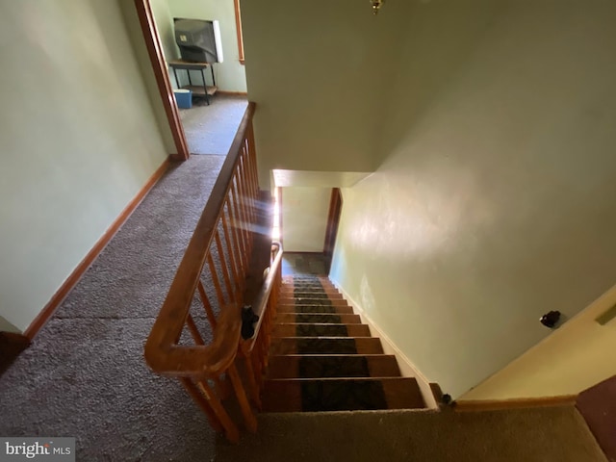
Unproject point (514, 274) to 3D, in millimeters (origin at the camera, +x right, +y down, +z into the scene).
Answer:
(745, 158, 951)

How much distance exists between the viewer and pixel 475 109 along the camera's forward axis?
3.86 ft

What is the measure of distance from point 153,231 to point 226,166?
122cm

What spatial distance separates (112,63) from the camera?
204 centimetres

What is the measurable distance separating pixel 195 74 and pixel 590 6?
522cm

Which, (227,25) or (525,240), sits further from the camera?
(227,25)

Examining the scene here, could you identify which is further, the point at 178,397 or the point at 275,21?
the point at 275,21

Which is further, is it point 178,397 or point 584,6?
point 178,397

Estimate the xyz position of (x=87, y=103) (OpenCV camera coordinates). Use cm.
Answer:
(-153, -88, 182)

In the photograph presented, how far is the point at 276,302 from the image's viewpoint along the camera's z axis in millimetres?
2789

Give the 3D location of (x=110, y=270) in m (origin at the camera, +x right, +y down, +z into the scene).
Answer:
(-1.38, 0.28, 1.84)

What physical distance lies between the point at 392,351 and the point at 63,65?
2925mm

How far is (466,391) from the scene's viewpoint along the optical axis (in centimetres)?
126

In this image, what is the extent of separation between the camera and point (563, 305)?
2.60ft

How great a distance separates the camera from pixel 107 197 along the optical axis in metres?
2.02

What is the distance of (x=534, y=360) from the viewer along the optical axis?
40.7 inches

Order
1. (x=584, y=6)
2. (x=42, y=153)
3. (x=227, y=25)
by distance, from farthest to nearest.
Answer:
1. (x=227, y=25)
2. (x=42, y=153)
3. (x=584, y=6)

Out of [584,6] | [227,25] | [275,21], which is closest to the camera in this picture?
[584,6]

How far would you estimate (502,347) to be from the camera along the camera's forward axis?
1.02 m

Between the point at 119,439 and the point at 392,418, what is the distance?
1281 millimetres

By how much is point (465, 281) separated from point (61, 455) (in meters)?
1.91

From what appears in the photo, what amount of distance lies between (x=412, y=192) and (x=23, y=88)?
2309 mm

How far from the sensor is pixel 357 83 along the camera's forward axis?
208 centimetres
